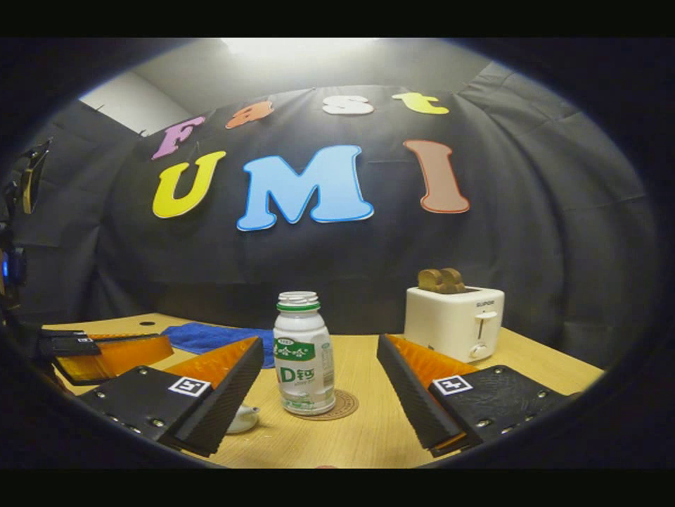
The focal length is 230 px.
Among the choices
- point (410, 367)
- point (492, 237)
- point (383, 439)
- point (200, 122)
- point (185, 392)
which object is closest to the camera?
point (185, 392)

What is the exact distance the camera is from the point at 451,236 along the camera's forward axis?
0.536 m

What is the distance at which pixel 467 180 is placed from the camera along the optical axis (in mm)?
542

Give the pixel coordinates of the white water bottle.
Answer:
(301,358)

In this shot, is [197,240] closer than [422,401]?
No

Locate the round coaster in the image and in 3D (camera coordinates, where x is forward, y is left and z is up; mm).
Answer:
[342, 408], at (216, -15, -205)

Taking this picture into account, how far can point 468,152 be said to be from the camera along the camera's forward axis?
55.2cm

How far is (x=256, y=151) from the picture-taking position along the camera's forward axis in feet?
2.099

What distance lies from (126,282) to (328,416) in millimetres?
903

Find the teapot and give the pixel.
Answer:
(242,417)

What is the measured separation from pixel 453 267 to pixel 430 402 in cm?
53.1

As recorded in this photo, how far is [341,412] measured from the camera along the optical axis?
0.204 meters

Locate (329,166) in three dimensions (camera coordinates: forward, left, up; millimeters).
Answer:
(596, 14, 272)

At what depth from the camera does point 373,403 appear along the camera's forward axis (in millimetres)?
226

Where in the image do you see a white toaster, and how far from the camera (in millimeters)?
(454, 320), 292 millimeters

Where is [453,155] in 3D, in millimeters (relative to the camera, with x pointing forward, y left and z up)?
(557, -348, 327)

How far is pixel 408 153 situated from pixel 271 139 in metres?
0.420

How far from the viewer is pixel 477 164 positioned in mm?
543

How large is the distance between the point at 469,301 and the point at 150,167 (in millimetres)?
1194

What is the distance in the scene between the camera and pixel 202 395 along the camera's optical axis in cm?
5.7

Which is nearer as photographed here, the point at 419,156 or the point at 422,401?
the point at 422,401
